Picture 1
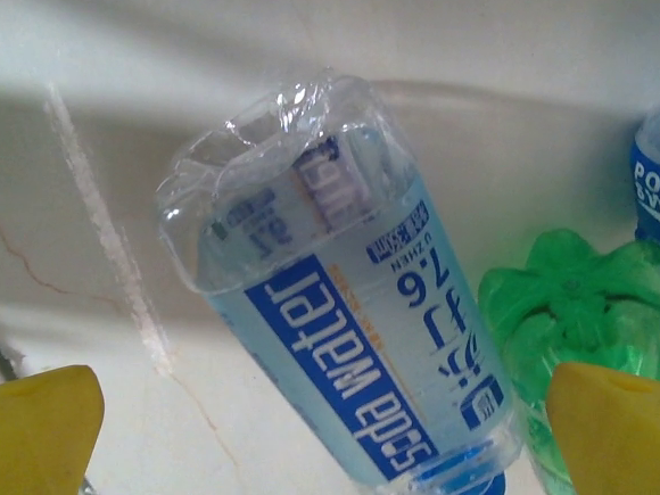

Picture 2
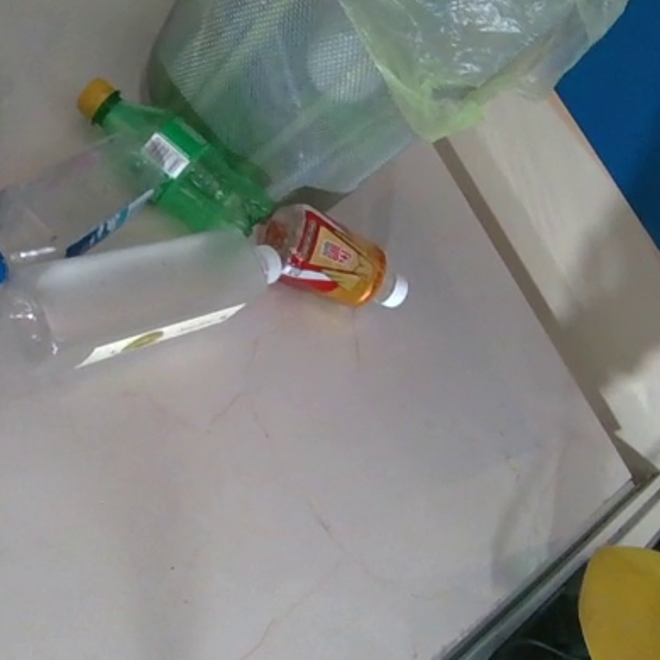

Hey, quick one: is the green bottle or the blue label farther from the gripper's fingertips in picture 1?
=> The green bottle
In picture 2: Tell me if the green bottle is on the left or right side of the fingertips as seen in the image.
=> Left
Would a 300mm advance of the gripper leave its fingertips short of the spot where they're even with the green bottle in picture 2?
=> Yes
